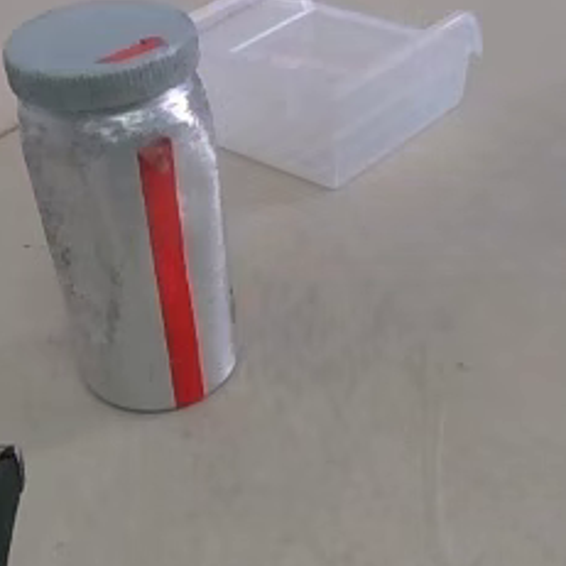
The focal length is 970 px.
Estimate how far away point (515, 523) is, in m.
0.255
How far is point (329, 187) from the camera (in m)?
0.383
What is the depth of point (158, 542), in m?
0.263
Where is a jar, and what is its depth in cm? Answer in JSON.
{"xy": [131, 241], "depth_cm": 25.9}
